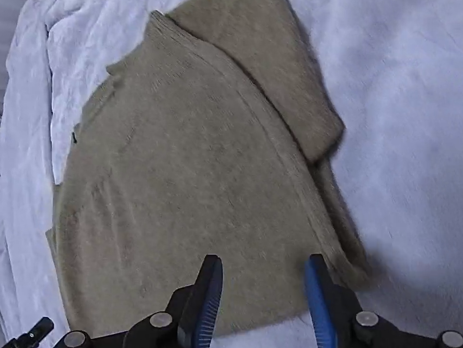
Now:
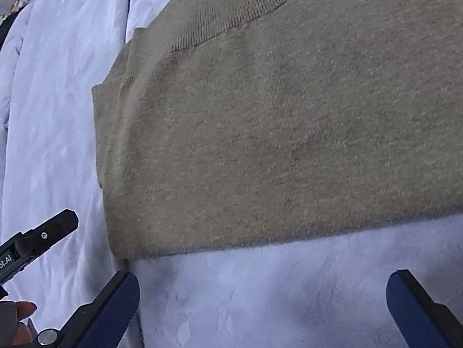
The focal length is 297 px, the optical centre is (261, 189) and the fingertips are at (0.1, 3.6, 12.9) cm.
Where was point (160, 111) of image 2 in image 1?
[80, 259]
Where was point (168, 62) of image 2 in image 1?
[74, 222]
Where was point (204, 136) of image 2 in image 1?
[102, 279]
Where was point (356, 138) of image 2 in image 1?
[166, 281]
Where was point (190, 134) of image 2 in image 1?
[96, 277]
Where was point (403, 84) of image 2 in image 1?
[178, 233]
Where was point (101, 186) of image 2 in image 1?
[66, 312]
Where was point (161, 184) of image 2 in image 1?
[95, 311]
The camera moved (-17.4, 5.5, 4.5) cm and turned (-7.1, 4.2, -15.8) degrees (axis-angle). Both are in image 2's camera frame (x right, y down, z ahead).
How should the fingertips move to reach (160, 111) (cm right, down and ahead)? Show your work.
Same point in image 1: (80, 259)
Lens distortion: too large to triangulate
Depth: about 27.0 cm
Right of the camera: about -9.9 cm
Down from the camera: about -7.6 cm
From the fingertips = (right, down, depth) - fingertips = (-9.9, -7.6, 27.0) - (0.1, 3.6, 12.9) = (-10.0, -11.2, 14.1) cm
Between the fingers? no
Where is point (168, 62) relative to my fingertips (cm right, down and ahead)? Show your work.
Same point in image 1: (74, 222)
Lens distortion: too large to triangulate
Depth: about 26.7 cm
Right of the camera: about -9.3 cm
Down from the camera: about -12.6 cm
From the fingertips = (right, down, depth) - fingertips = (-9.3, -12.6, 26.7) - (0.1, 3.6, 12.9) = (-9.4, -16.2, 13.8) cm
Between the fingers? no
